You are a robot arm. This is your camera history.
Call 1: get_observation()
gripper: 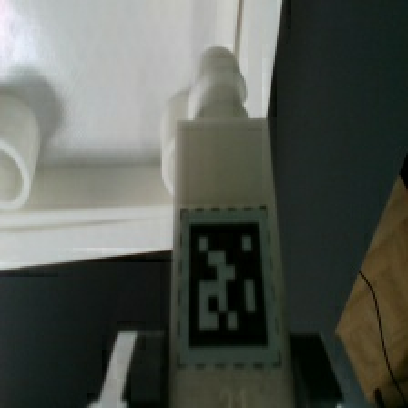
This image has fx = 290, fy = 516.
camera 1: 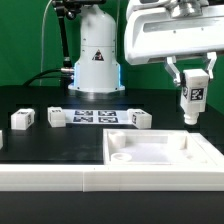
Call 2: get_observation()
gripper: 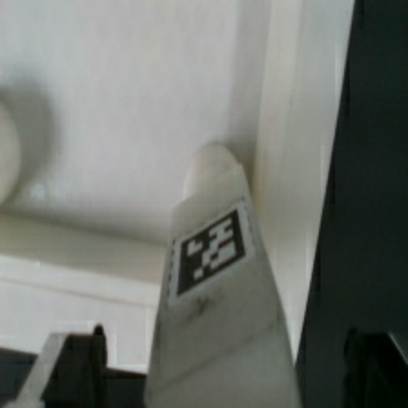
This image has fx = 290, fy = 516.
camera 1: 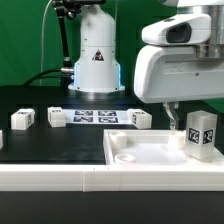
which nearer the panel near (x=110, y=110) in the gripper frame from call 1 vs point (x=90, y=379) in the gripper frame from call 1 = the panel near (x=110, y=110) in the gripper frame from call 1
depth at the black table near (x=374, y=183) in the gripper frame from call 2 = 15.8cm
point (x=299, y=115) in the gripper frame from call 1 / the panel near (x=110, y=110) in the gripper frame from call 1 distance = 13.9cm
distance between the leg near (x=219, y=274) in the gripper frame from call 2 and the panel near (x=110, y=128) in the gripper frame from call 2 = 9.0cm
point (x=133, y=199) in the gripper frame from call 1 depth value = 20.3cm
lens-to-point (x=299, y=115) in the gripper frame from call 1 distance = 22.1cm
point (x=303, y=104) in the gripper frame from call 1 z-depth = 21.7cm
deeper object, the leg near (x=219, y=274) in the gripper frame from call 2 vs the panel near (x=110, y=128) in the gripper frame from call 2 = the panel
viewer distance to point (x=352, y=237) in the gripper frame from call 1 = 29.0cm
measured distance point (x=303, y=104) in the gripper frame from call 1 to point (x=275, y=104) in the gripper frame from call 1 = 2.2cm
